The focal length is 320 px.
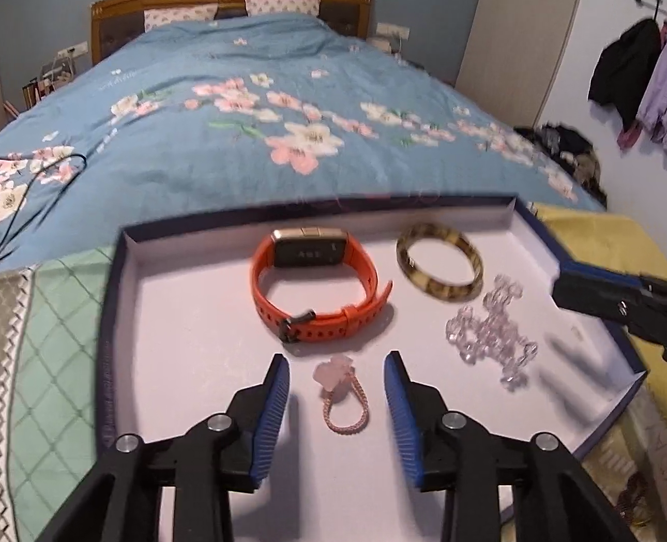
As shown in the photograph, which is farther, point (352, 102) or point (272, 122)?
point (352, 102)

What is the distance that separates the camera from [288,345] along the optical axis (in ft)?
0.49

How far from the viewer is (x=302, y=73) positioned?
33.72 inches

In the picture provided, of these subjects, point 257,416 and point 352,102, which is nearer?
point 257,416

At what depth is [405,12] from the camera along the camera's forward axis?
65.26 inches

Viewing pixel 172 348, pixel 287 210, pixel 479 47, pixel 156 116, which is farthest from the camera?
pixel 479 47

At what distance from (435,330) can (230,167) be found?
300 mm

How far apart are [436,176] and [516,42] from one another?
6.622 feet

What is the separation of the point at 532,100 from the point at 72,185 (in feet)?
7.28

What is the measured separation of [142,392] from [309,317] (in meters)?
0.09

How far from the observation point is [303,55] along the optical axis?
1.12 metres

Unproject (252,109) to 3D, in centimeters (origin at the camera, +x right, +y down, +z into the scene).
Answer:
(-13.3, -26.6, 46.6)

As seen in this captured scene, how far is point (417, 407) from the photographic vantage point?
3.29 inches

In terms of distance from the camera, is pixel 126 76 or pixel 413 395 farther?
pixel 126 76

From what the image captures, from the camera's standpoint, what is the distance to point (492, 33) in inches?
63.28

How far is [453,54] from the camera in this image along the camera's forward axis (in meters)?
1.97

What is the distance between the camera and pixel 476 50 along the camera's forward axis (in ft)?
5.99

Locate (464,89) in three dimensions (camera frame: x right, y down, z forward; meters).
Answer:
(1.033, -1.458, 2.088)

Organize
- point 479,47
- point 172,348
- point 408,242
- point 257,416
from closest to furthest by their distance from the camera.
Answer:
point 257,416 < point 172,348 < point 408,242 < point 479,47

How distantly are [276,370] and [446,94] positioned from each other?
1120 mm

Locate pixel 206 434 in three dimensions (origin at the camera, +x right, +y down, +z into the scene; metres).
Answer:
(-0.033, 0.042, 0.070)

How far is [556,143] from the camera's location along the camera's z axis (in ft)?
4.01

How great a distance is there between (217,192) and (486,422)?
33.0 centimetres
